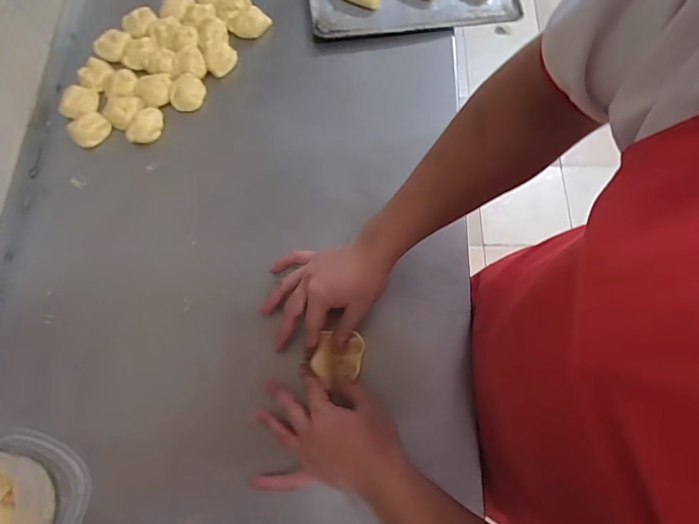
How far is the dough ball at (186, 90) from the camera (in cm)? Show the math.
Opposite edges: (188, 73), (188, 112)
True span: about 5.9 cm
Apparent span = 112 - 73 = 39 px
Focal length: about 430 px
Depth = focal length * true span / apparent span = 430 * 5.9 / 39 = 65.1 cm
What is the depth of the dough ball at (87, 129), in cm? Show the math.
Opposite edges: (73, 140), (108, 120)
True span: about 5.9 cm
Apparent span = sqrt((108 - 73)^2 + (140 - 120)^2) = 40 px
Depth = focal length * true span / apparent span = 430 * 5.9 / 40 = 63.4 cm
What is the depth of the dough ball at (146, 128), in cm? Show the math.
Opposite edges: (125, 131), (162, 131)
True span: about 5.4 cm
Apparent span = 162 - 125 = 37 px
Depth = focal length * true span / apparent span = 430 * 5.4 / 37 = 62.8 cm
